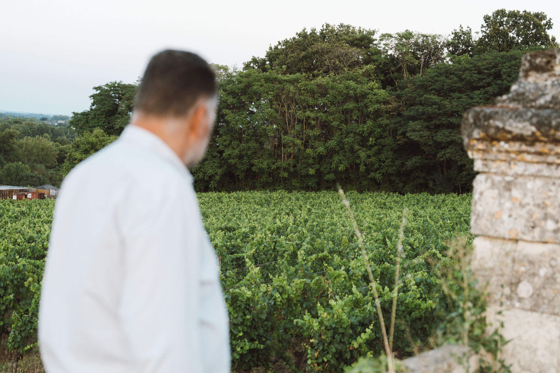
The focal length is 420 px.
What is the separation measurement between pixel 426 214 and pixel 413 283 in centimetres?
913

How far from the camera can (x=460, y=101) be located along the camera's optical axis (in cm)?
2791

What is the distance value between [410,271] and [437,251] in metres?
1.14

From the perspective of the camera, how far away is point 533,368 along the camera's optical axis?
213cm

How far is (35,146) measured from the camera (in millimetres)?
73625

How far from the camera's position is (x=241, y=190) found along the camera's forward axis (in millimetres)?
35219

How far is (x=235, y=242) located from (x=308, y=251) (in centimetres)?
170

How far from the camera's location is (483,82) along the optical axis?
91.4 feet

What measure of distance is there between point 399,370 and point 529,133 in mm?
1296

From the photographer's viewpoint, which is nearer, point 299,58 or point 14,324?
point 14,324

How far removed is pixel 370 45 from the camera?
118ft

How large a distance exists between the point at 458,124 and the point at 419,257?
24779 millimetres

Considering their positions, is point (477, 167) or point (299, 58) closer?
point (477, 167)

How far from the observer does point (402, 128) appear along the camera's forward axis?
1194 inches

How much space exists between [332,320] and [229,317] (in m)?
1.25

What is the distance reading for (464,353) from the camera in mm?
1979

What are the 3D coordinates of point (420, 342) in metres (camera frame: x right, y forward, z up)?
(1.59, 4.75, -1.77)

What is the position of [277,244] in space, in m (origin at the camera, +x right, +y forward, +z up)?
(-0.05, 8.98, -1.25)

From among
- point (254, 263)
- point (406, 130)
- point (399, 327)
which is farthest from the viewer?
point (406, 130)

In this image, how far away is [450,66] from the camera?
1150 inches

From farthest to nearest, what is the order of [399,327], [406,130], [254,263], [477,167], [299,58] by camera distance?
[299,58], [406,130], [254,263], [399,327], [477,167]

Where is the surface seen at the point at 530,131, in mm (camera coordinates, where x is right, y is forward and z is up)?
(1195, 2012, 265)

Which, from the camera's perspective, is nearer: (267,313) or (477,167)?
(477,167)
